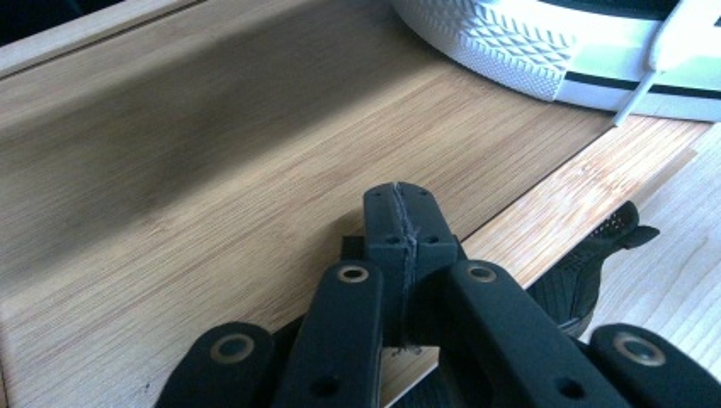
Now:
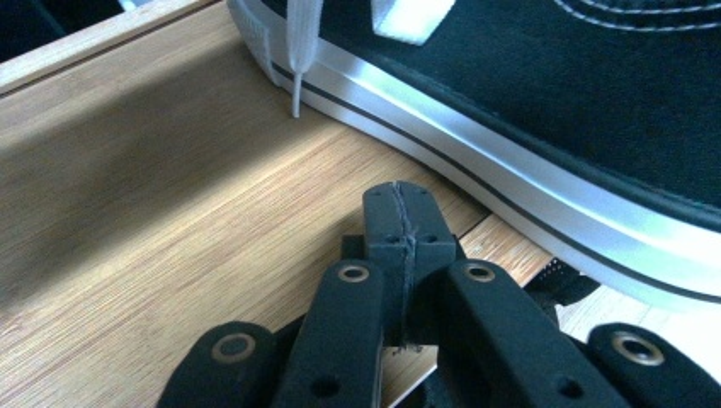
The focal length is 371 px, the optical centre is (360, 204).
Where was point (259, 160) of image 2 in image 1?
[362, 99]
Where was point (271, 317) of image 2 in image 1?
hidden
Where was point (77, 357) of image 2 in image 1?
[221, 255]
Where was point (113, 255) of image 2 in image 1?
[237, 174]
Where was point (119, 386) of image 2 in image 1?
[265, 278]
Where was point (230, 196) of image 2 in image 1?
[340, 128]
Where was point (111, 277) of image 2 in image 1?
[239, 192]
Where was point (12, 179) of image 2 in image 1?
[128, 110]
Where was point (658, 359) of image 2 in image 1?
on the gripper
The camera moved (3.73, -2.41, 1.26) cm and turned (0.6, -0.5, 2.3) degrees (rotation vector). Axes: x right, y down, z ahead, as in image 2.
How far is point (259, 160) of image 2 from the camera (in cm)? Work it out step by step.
In image 1: (362, 99)
Lens distortion: small
Without the rotation = (362, 99) rotated by (-0.6, 0.5, -2.3) degrees = (361, 103)
Parallax in x = 361 − 259 = 102 px
Pixels from centre = 361 − 360 = 1 px
Depth = (focal length × move right − pixels from centre × move ahead) / parallax = (371 × 3.73 − 1 × 1.26) / 102 = (1383.83 − 1.26) / 102 = 1382.57 / 102 = 13.6 cm
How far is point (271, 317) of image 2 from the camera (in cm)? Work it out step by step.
In image 1: hidden, so can't triangulate
Estimated depth ≈ 10.3 cm
